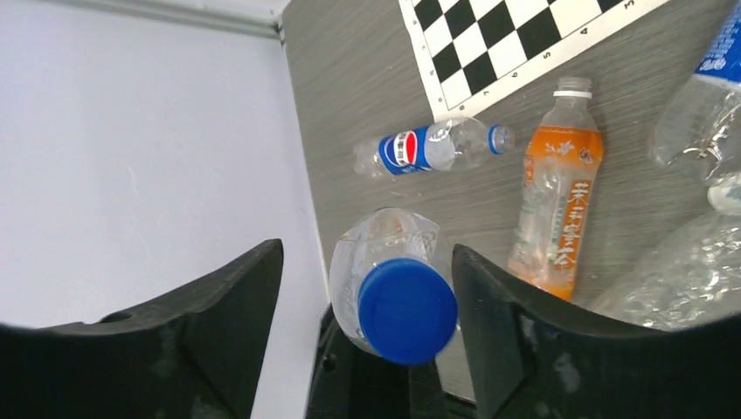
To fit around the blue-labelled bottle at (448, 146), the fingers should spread 5.2cm.
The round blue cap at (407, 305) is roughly 3.0cm across.
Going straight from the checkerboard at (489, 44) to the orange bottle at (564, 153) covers 17.4cm.
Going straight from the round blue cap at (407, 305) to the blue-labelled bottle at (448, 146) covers 32.7cm.
